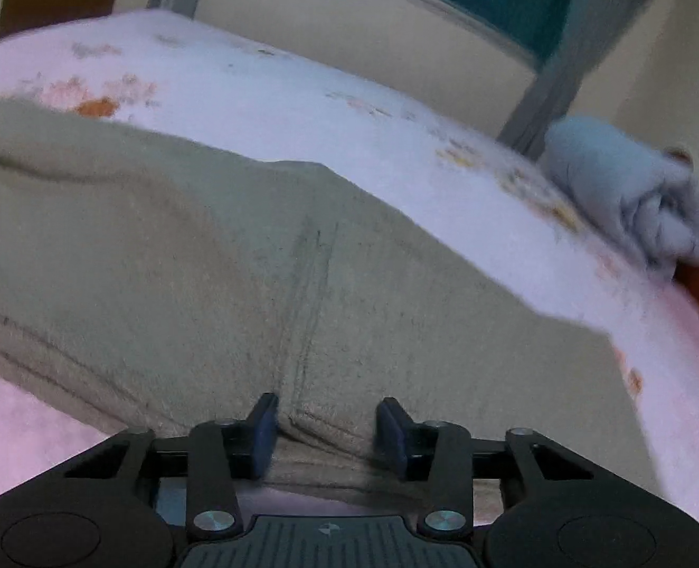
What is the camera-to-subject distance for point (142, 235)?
0.565ft

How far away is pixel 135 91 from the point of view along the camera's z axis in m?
0.383

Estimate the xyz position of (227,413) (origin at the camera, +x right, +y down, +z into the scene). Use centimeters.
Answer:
(-4.2, 4.4, 12.7)

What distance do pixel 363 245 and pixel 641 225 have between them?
99.6 centimetres

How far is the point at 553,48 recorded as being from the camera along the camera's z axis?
1.456m

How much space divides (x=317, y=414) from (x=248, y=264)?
8.6 centimetres

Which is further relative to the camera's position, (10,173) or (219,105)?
(219,105)

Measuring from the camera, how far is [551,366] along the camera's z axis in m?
0.230

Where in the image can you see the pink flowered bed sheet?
(276, 78)

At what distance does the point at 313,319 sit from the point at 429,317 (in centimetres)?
7.1

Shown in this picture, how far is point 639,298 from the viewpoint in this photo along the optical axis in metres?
0.633

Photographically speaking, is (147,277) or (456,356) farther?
(456,356)

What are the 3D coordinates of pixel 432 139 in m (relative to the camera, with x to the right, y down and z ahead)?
(0.161, -0.281, 0.722)

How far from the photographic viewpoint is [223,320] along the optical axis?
15.7cm

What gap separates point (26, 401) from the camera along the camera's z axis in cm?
10.0

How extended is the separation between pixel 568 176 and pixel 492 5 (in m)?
1.005

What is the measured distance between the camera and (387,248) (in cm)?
24.8

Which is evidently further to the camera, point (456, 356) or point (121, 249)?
point (456, 356)

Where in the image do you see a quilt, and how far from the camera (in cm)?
[637,201], 80.3 cm
